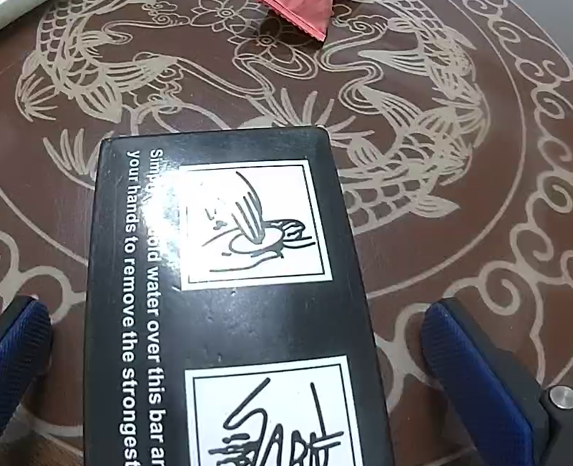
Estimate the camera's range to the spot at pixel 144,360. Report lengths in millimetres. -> approx. 89 millimetres
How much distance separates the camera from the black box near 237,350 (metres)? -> approx. 0.093 metres
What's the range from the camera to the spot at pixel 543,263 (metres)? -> approx. 0.146 metres
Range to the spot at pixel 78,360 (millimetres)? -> approx. 115 millimetres
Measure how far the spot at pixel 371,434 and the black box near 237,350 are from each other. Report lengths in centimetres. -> approx. 3.5 centimetres
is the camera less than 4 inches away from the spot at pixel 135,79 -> no
